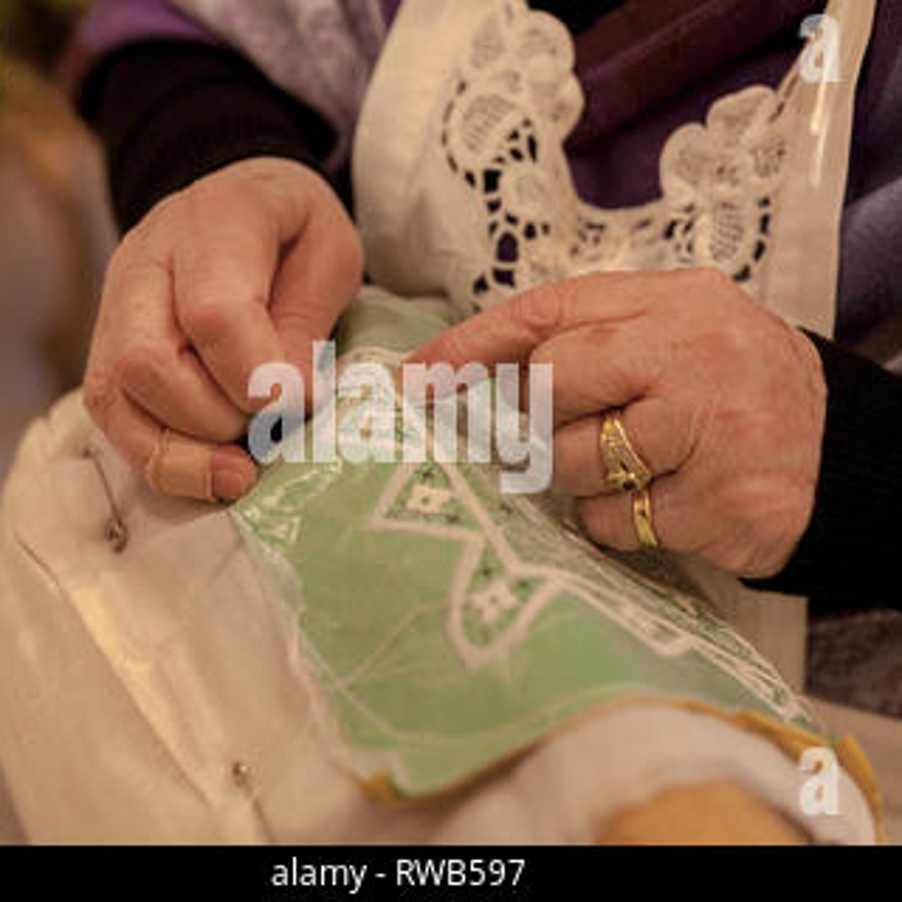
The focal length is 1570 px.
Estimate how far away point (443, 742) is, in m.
0.42
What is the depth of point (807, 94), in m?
0.54
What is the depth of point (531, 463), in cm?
50.6
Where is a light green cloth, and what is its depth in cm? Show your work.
Position in the image: (472, 601)
Endpoints: (252, 494), (816, 725)
Size in pixels = sqrt((816 - 252)^2 + (725 - 494)^2) = 609 px
Real size: about 17.1 cm
Depth = focal length * real size / size in pixels = 1570 * 17.1 / 609 = 44.1 cm
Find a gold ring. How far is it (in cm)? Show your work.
Position in the image: (621, 458)
Endpoints: (607, 412), (632, 489)
Size in pixels = sqrt((632 - 607)^2 + (489 - 412)^2) = 81 px
Real size: about 2.5 cm
Depth = focal length * real size / size in pixels = 1570 * 2.5 / 81 = 48.5 cm
